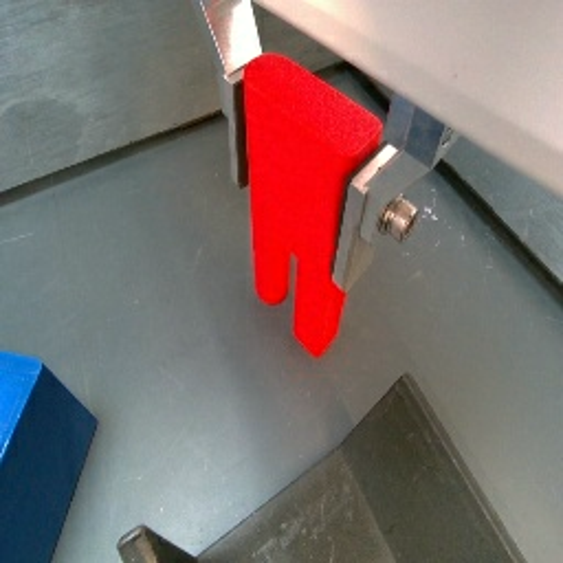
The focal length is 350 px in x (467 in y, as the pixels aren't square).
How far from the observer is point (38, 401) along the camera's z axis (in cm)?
12.7

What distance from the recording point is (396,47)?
69 millimetres

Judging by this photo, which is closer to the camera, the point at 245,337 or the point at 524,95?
the point at 524,95

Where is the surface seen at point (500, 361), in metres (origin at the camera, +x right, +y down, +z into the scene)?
(0.121, 0.031, 0.183)

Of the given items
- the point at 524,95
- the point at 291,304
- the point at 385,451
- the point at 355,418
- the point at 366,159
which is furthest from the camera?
the point at 291,304

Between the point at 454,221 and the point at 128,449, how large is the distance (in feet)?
0.719

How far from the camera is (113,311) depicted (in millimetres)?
196

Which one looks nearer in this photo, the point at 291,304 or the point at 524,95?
the point at 524,95

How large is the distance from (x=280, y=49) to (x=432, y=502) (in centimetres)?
25.9

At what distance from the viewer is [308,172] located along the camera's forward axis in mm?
119

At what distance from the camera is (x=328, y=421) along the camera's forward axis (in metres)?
0.169

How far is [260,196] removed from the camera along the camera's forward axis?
0.147 meters

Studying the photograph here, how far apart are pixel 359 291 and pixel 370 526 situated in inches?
3.73

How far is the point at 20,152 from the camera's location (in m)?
0.227

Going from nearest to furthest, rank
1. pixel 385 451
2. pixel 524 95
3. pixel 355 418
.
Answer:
1. pixel 524 95
2. pixel 385 451
3. pixel 355 418

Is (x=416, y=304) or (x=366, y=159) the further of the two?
(x=416, y=304)

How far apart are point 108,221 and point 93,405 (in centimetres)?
9.6

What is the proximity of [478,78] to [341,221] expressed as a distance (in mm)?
62

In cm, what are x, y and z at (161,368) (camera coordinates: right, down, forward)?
(-6.0, 3.3, 18.1)

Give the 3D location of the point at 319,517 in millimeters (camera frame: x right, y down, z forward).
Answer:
(19, 74, 144)

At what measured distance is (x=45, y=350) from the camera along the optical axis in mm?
185

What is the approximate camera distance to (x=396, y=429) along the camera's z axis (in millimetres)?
140
